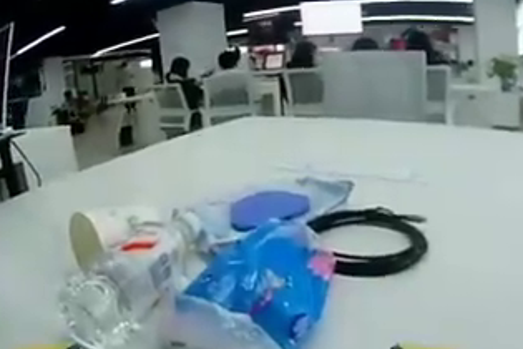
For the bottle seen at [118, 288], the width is 6 cm.
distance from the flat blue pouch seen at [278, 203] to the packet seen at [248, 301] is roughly 25 cm
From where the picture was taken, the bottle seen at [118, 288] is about 25 cm away.
